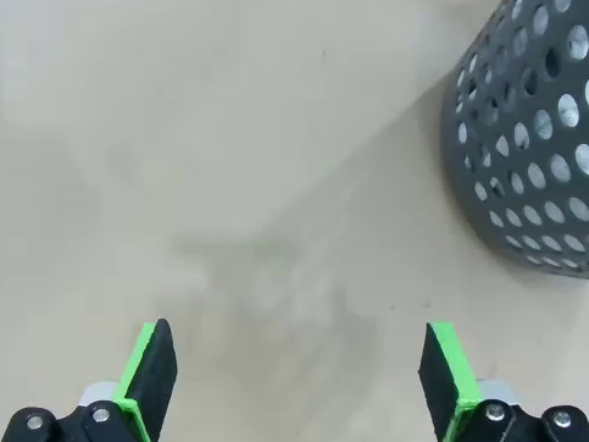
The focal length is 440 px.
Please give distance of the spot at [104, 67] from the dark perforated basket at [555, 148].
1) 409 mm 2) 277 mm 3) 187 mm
2)
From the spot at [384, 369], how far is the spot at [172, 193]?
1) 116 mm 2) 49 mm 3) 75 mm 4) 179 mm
4)
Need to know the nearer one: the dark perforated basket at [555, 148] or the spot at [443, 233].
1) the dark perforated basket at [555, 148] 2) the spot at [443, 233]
1)
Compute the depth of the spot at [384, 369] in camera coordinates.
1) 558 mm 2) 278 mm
2)
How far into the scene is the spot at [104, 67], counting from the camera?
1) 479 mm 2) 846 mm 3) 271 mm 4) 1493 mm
3)
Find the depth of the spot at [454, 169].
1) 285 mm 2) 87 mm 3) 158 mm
1)
